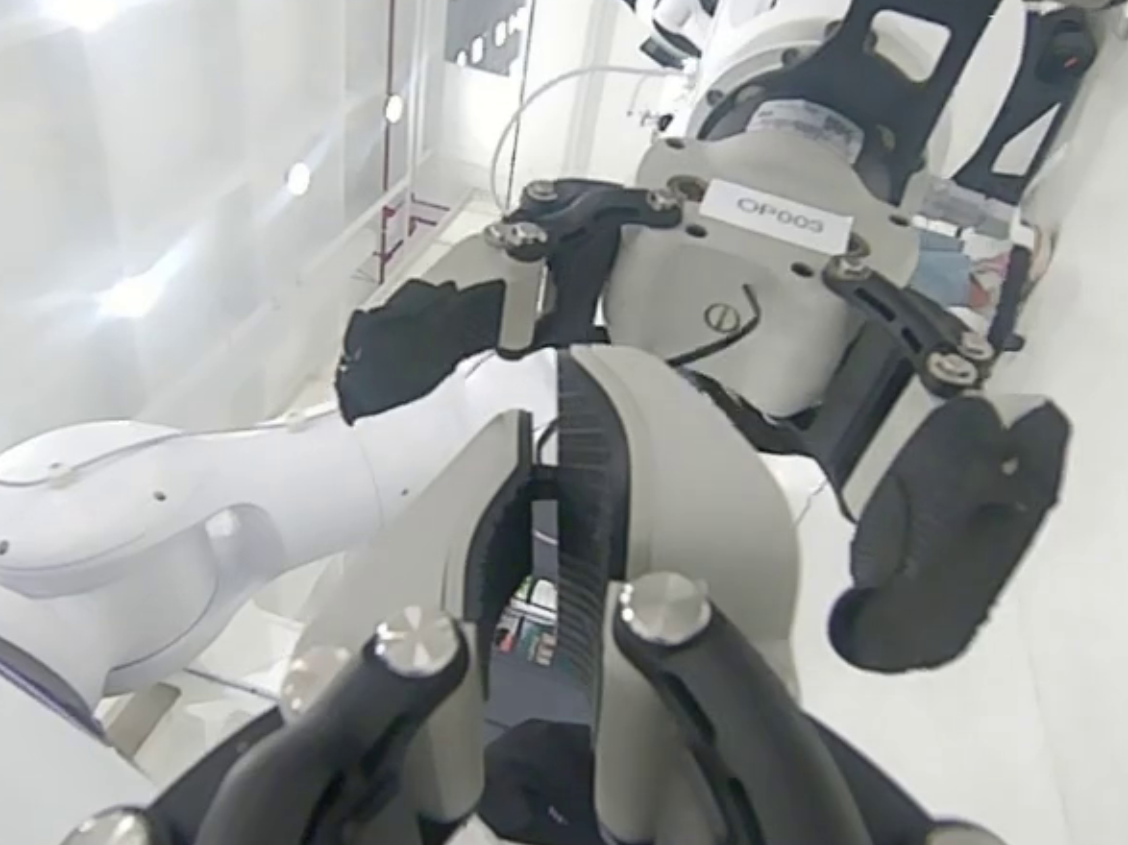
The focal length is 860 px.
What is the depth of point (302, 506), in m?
0.468
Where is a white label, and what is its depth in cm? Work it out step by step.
Pixel: (742, 206)
Edge pixels: (705, 195), (849, 240)
Span in the image = sqrt((849 - 705)**2 + (240 - 195)**2) = 151 px
Actual span ~ 3.5 cm
Depth = focal length * actual span / span in the image = 860 * 3.5 / 151 = 19.9 cm
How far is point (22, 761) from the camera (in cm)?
30.0
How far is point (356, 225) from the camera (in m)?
6.641
